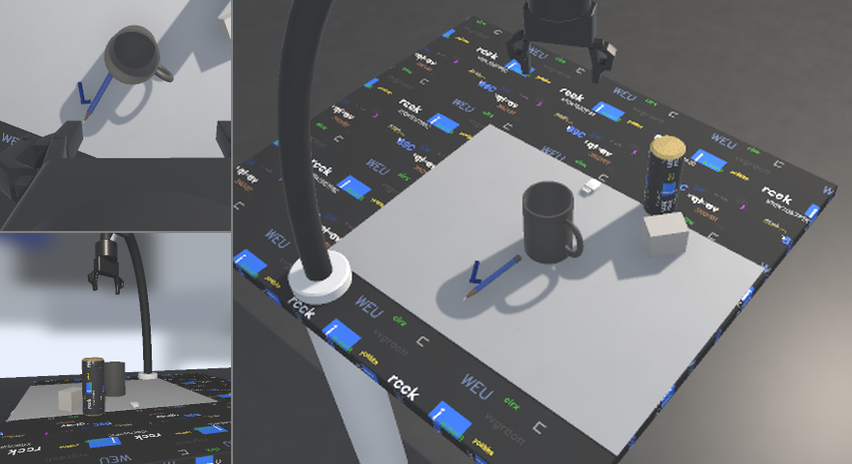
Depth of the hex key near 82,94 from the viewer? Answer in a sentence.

The depth of the hex key near 82,94 is 50 cm.

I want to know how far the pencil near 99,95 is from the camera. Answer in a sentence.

Measured from the camera, the pencil near 99,95 is 50 cm away.

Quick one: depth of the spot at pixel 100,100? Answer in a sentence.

The camera's distance to the spot at pixel 100,100 comes out to 51 cm.

